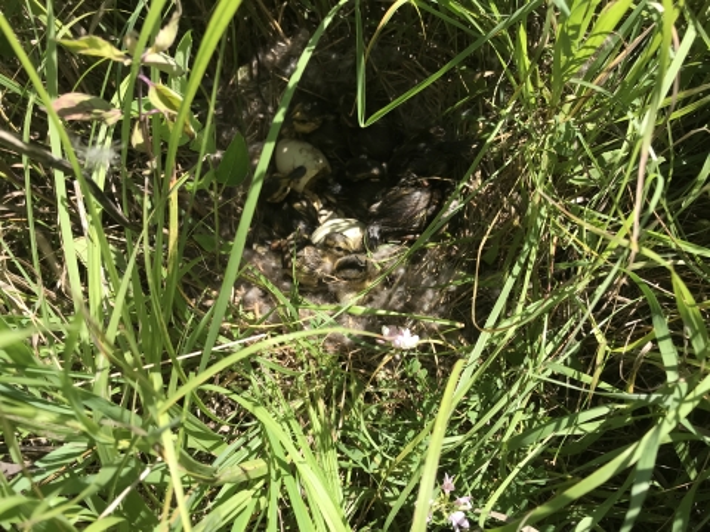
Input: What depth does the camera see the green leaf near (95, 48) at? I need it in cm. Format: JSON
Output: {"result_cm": 56.4}
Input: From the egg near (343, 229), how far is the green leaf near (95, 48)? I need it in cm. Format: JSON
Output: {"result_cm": 31.3}
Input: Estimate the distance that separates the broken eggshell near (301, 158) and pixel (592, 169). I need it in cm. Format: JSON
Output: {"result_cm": 25.7}
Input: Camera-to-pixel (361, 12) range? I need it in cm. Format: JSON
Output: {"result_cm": 80.8}
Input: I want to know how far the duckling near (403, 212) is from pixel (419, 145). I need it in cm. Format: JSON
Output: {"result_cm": 6.2}
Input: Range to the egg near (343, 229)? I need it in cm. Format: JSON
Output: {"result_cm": 81.9}
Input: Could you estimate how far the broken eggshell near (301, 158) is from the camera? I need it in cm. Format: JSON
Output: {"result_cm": 82.8}
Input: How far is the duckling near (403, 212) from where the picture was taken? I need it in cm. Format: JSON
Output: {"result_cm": 82.1}
